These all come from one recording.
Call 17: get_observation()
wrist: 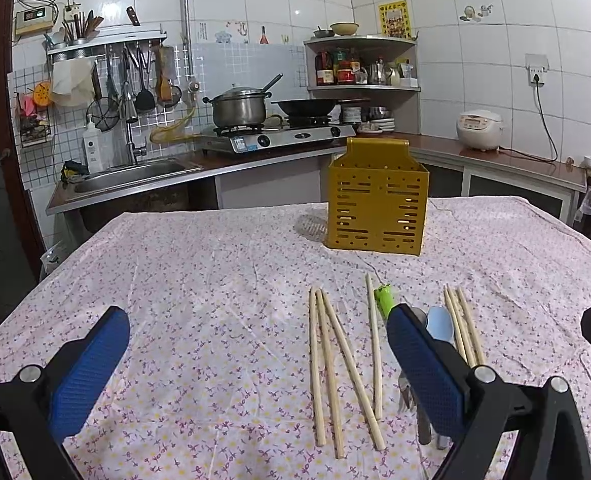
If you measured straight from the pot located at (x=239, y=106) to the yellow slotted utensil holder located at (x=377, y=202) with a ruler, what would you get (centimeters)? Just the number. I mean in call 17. 101
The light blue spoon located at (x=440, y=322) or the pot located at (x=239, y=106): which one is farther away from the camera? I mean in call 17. pot
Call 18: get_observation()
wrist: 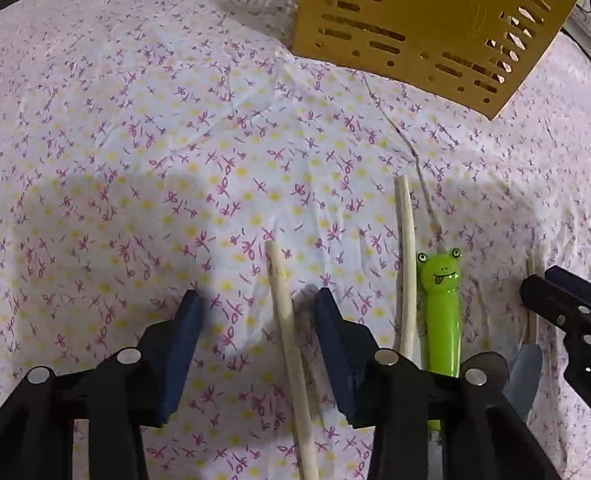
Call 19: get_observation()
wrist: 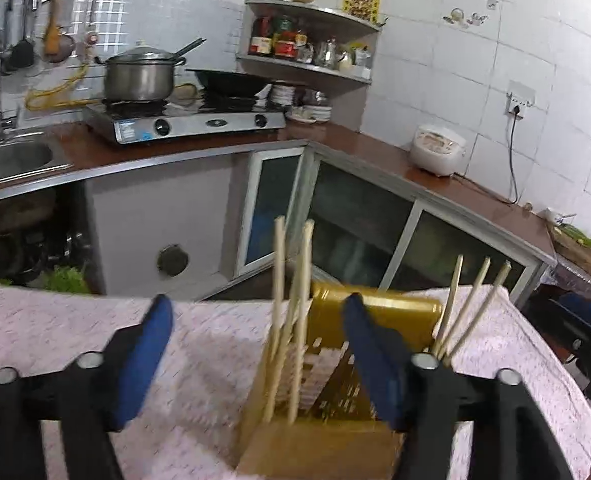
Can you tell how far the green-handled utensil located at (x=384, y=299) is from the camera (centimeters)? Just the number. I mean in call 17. 36
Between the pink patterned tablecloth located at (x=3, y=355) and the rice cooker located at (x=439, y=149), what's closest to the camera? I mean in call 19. pink patterned tablecloth
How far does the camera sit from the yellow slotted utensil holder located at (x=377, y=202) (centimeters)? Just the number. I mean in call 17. 46
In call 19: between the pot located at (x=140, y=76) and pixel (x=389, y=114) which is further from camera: pixel (x=389, y=114)
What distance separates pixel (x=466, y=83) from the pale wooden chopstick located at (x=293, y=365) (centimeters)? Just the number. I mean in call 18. 19
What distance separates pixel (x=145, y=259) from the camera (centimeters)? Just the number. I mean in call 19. 99
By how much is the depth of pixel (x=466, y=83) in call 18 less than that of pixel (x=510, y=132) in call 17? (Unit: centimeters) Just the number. 125
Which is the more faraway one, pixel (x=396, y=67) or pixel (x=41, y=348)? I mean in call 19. pixel (x=396, y=67)
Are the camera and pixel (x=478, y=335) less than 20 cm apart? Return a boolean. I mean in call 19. False
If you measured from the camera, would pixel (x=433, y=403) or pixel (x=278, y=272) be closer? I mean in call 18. pixel (x=433, y=403)
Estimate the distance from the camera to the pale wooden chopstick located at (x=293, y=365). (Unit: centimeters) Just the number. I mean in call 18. 12
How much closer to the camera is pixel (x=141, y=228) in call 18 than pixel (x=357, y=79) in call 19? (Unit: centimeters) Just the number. 139
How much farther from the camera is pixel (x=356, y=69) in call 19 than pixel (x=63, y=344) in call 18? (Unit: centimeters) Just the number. 139
